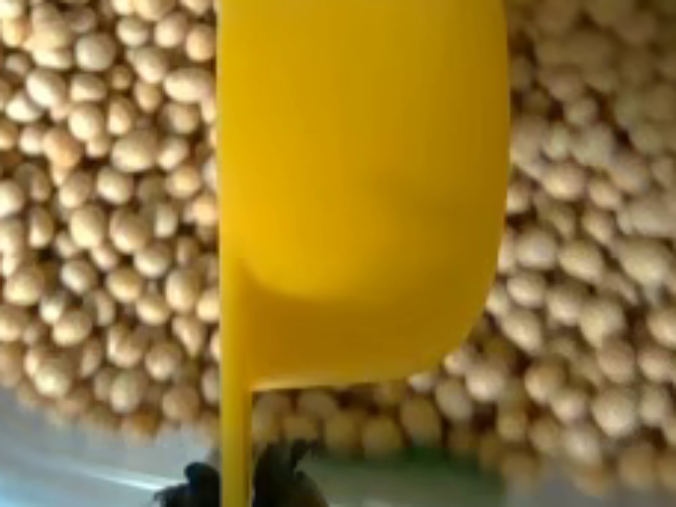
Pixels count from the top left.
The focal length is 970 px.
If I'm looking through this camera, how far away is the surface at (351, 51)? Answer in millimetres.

96

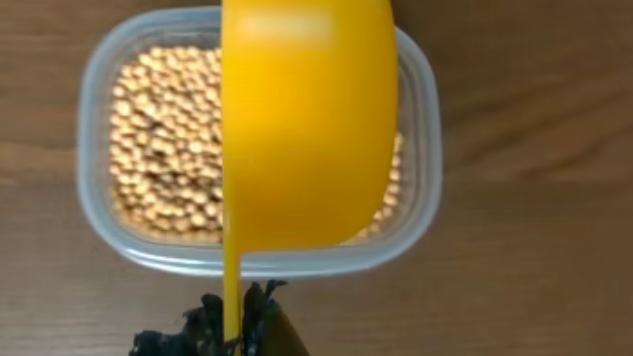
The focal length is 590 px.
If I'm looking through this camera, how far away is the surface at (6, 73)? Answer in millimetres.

311

